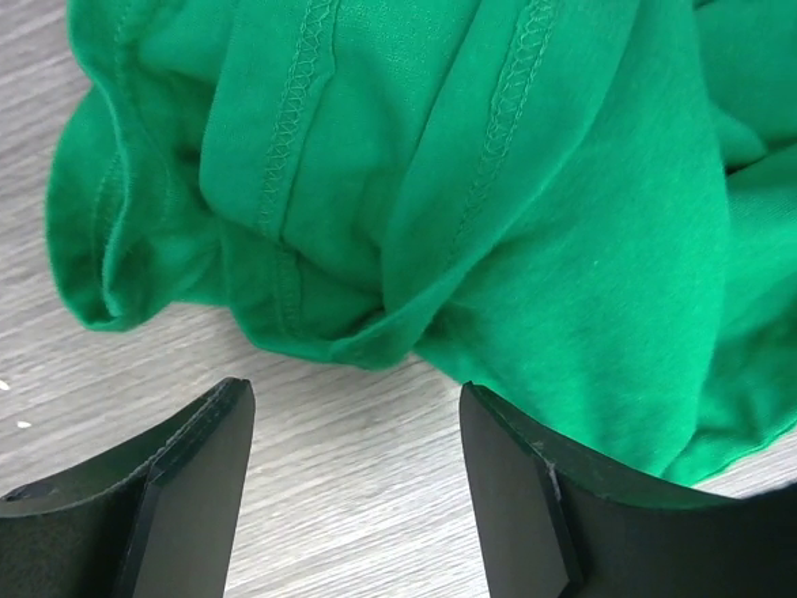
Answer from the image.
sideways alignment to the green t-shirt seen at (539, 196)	right by 4.2 centimetres
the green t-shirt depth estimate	11.8 centimetres
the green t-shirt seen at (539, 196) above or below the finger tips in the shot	above
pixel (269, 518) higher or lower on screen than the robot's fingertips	lower
